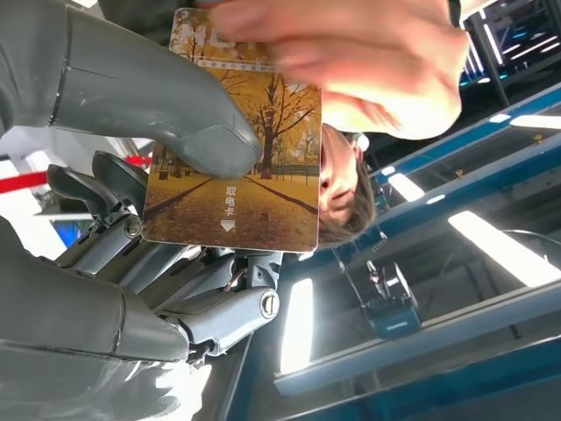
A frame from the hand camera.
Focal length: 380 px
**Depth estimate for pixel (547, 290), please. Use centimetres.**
192.8 centimetres.

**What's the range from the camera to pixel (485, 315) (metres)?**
2.031 metres.

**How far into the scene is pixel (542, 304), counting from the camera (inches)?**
76.5 inches.

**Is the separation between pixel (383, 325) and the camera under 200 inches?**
Yes.

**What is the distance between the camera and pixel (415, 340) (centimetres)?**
216.4 centimetres.

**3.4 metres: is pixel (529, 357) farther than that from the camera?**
No.

